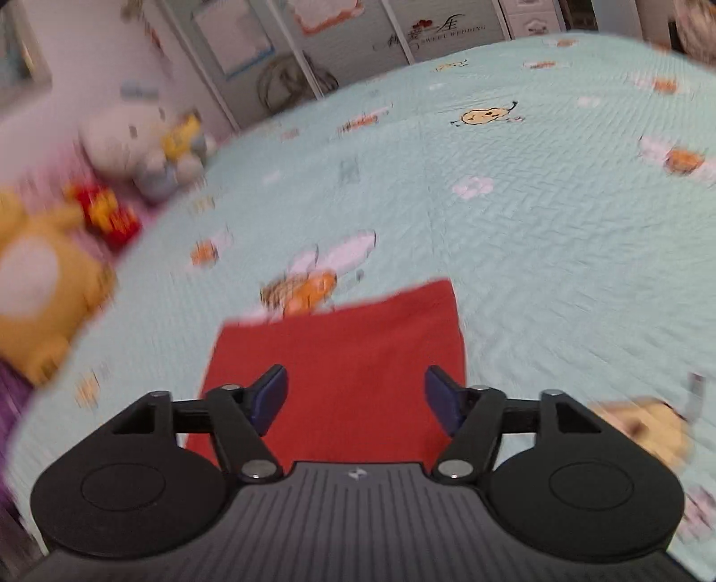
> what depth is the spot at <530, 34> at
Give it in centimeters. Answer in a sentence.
Seen from the camera, the spot at <530, 34> lies at a depth of 147.7 cm.
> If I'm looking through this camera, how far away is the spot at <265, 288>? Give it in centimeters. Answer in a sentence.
The estimated depth of the spot at <265, 288> from the camera is 41.9 cm.
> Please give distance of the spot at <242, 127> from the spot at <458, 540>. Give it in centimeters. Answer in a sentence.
Going straight from the spot at <242, 127> to the spot at <458, 540> covers 270.0 cm.
